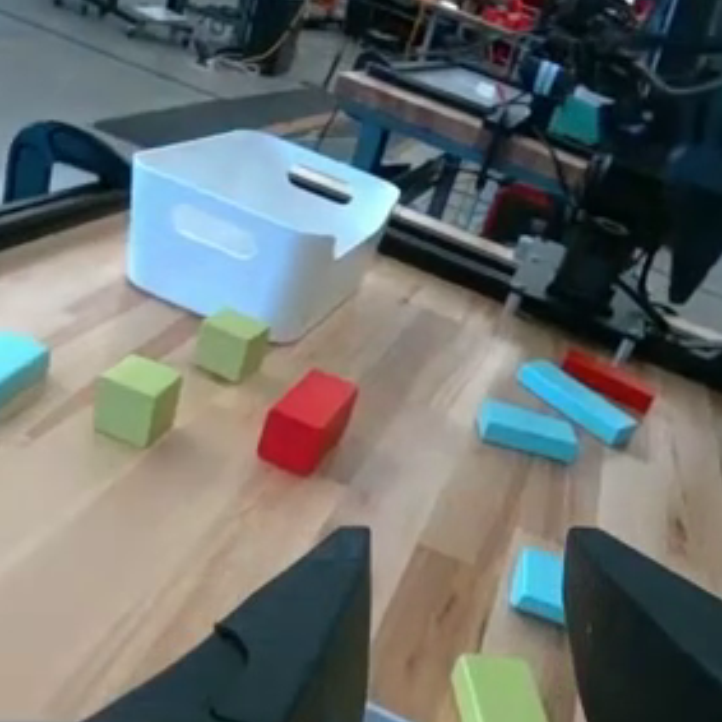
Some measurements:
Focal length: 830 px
Which would a vertical shutter slit moving right-to-left across the frame expose last, the yellow-green cube at (x=136, y=389) or the red block at (x=307, y=419)? Answer: the yellow-green cube
In a swap of the yellow-green cube at (x=136, y=389) and the red block at (x=307, y=419), is the yellow-green cube at (x=136, y=389)'s trip across the image toward the left or right? Answer: right
